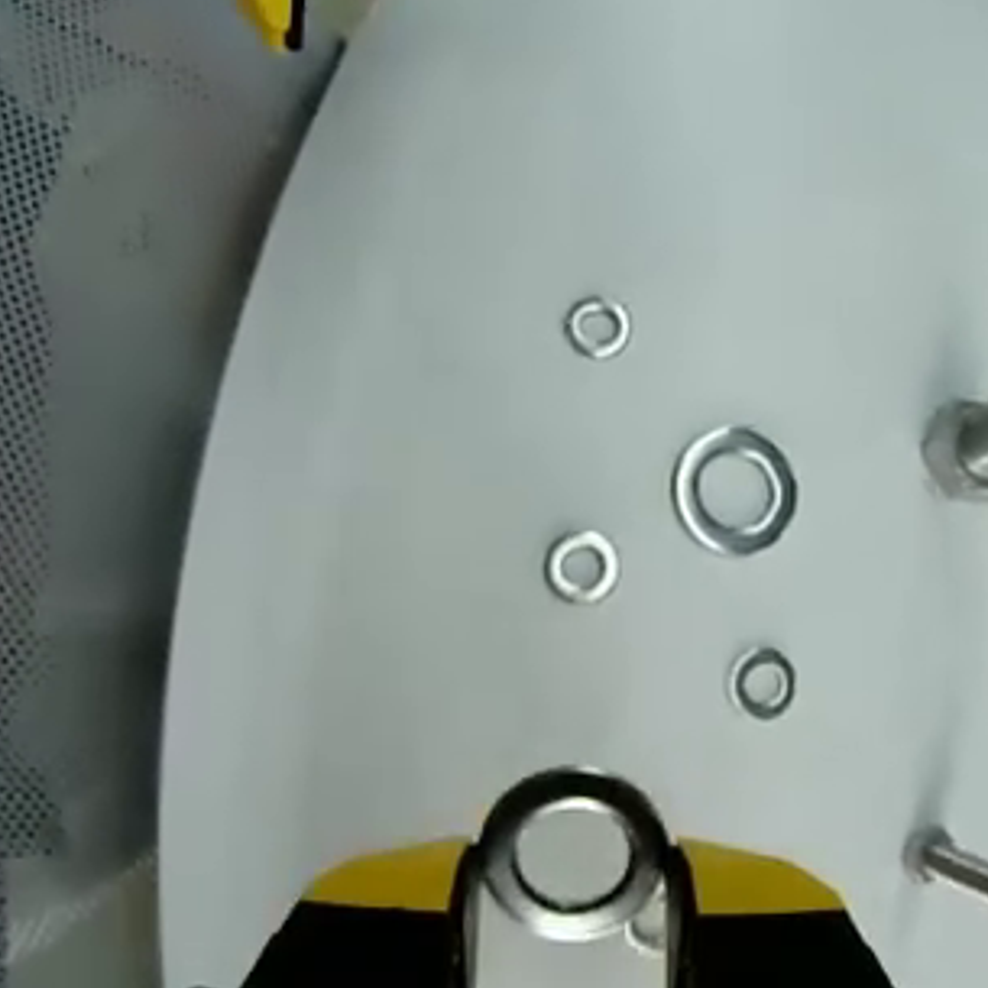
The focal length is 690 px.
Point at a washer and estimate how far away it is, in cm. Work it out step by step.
Position in the image: (740, 442)
Edge pixels: (735, 425), (735, 555)
Size in the image = 555 - 425 = 130 px
Real size: about 3.7 cm
Distance from the camera = focal length * real size / size in the image = 690 * 3.7 / 130 = 19.6 cm
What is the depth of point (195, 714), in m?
0.17
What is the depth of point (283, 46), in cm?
8.2
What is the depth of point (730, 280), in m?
0.20
